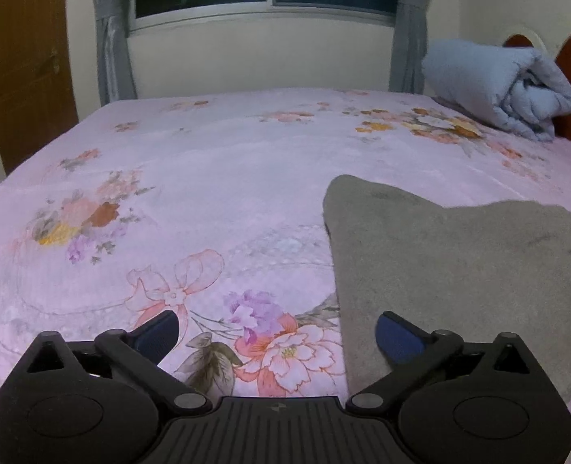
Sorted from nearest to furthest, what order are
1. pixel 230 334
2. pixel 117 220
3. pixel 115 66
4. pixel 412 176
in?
pixel 230 334
pixel 117 220
pixel 412 176
pixel 115 66

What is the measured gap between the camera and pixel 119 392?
2.20 inches

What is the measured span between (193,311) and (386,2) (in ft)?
6.55

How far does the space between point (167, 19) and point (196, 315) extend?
5.773ft

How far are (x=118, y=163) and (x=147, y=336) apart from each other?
51.7 cm

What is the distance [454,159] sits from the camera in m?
0.50

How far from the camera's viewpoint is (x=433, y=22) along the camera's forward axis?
1.38m

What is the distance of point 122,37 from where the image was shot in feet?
3.97

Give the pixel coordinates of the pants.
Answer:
[461,269]

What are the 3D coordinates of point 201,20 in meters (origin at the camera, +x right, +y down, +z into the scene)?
(-0.453, -1.165, 1.317)

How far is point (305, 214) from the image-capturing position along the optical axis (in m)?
0.33

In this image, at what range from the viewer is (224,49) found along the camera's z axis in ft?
4.64

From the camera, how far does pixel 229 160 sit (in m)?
0.47

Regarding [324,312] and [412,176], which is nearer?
[324,312]

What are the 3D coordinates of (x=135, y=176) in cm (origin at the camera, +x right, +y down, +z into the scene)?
(-24.5, -9.3, 44.9)

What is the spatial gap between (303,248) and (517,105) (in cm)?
98.3

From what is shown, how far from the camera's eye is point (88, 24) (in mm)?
1142

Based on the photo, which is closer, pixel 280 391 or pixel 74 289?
pixel 280 391
